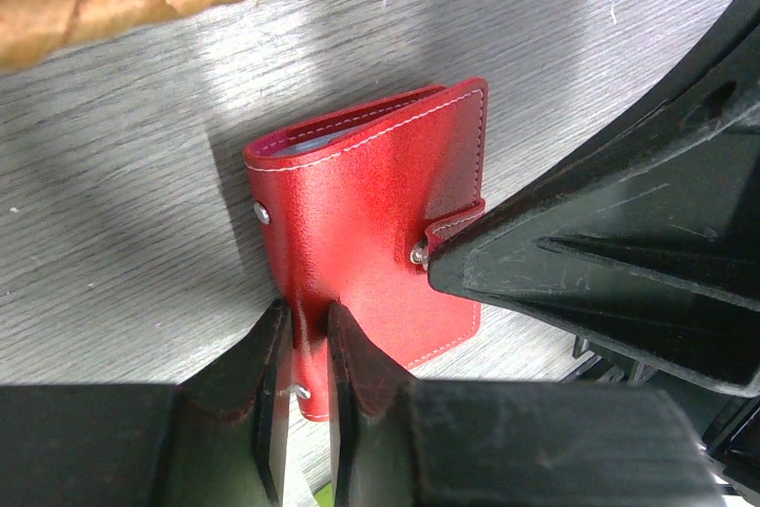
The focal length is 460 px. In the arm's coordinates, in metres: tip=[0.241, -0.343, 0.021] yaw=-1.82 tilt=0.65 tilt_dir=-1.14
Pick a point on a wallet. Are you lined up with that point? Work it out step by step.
Wallet: at (365, 174)
Spot straight below the gripper: (304, 310)
Gap right in the image ≈ 0.012 m
Gap up in the image ≈ 0.047 m
Image right, in the arm's axes = (cos(yaw), sin(yaw)) = (cos(-1.82), sin(-1.82)) = (-0.247, -0.969)
Image up, in the arm's axes = (-sin(yaw), cos(yaw)) = (0.969, -0.247)
Move = gap right * image right + gap up * image up = 0.012 * (-0.247, -0.969) + 0.047 * (0.969, -0.247) = (0.043, -0.023) m
Goal = tip + move = (0.241, -0.343) + (0.043, -0.023) = (0.284, -0.366) m
Length of the move = sqrt(0.043^2 + (-0.023)^2) = 0.049 m
Lined up (within 0.02 m)? 0.049 >= 0.02, so no
